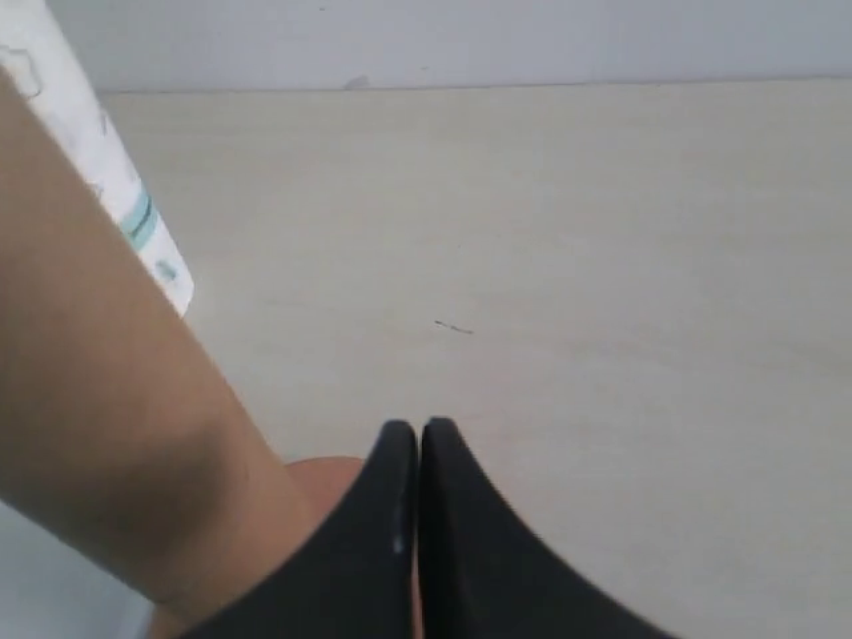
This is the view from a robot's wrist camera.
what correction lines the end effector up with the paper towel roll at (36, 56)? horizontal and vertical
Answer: left: 0.140 m, then up: 0.068 m
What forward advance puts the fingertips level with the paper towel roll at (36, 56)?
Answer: roughly 0.158 m
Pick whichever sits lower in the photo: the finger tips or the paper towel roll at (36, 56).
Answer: the finger tips
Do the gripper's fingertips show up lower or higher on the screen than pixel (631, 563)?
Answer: higher
